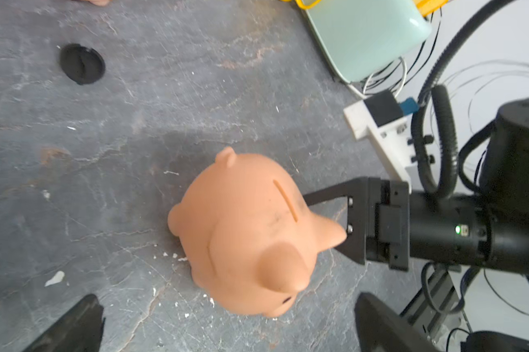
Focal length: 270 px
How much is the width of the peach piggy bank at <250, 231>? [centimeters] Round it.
about 9 cm

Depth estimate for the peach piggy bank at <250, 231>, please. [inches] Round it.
about 6 in

